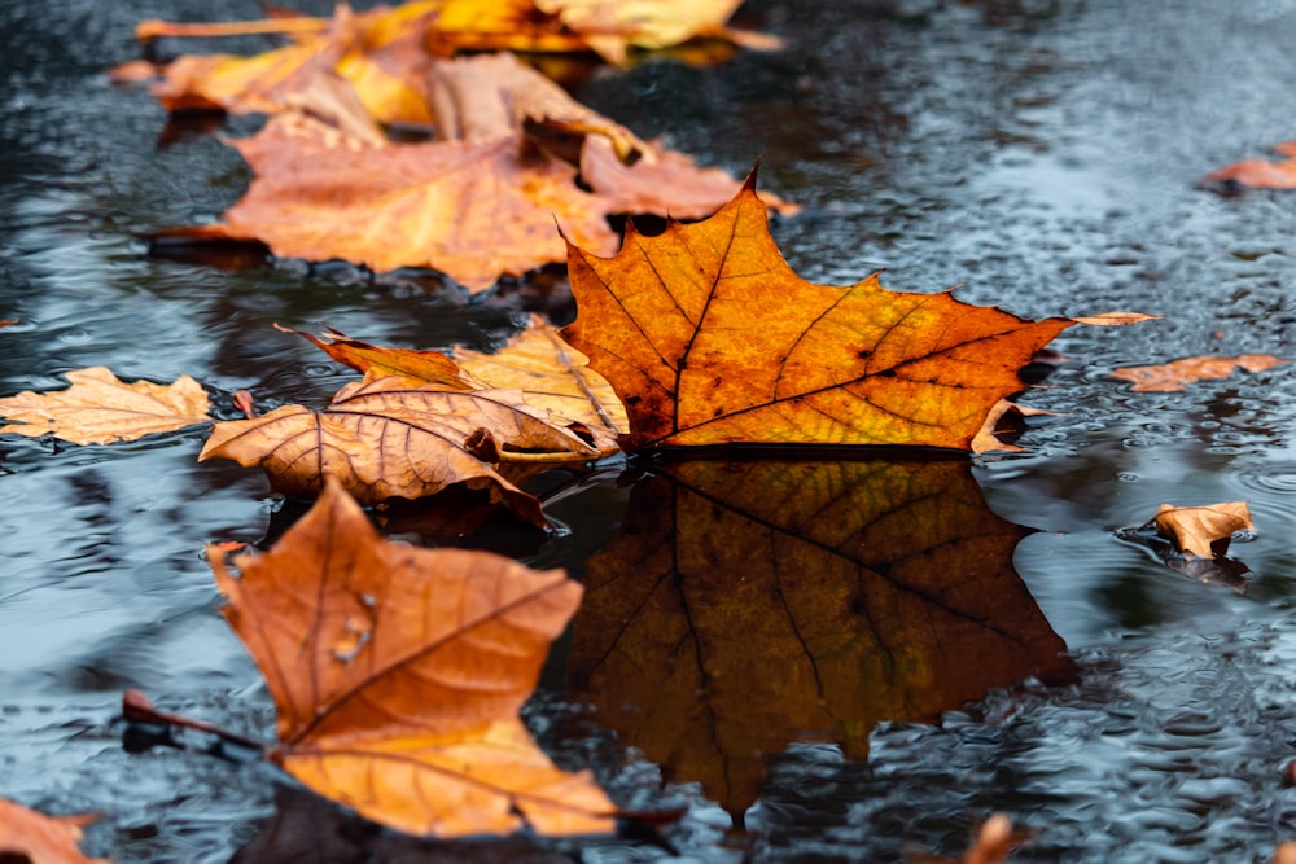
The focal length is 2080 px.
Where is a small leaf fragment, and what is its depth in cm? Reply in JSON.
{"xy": [1191, 371], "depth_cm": 56.9}
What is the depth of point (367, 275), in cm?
66.2
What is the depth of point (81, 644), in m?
0.43
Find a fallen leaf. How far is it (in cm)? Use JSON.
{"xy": [456, 184], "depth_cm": 69.5}
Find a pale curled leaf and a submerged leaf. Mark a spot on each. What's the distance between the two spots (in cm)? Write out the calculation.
Pale curled leaf: at (407, 676), depth ≈ 38.8 cm
Submerged leaf: at (784, 343), depth ≈ 49.9 cm
Gap in the image plane ≈ 10.2 cm
Depth gap = 49.9 - 38.8 = 11.1 cm
Total distance = √(gap in the image plane² + depth gap²) = √(10.2² + 11.1²) = 15.1 cm
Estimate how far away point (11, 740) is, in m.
0.41
